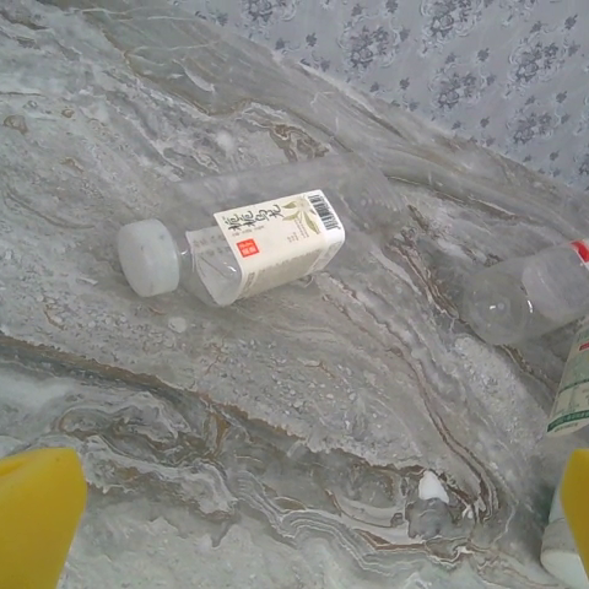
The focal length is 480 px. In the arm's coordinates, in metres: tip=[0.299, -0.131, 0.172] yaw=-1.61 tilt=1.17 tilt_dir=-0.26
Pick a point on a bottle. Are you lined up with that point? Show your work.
Bottle: pixel (520, 300)
Going straight down, the gripper lands at: (158, 580)
Error right in the picture ~ 0.205 m
Error up in the picture ~ 0.178 m
Picture right, in the arm's axes = (cos(yaw), sin(yaw)) = (cos(-1.61), sin(-1.61)) = (-0.039, -0.999)
Picture up, in the arm's axes = (-sin(yaw), cos(yaw)) = (0.999, -0.039)
Move = error right * picture right + error up * picture up = 0.205 * (-0.039, -0.999) + 0.178 * (0.999, -0.039) = (0.170, -0.212) m
New position = tip + move = (0.299, -0.131) + (0.170, -0.212) = (0.469, -0.343) m
Distance to move = sqrt(0.170**2 + (-0.212)**2) = 0.272 m
Lined up (within 0.02 m)? 0.272 >= 0.02, so no
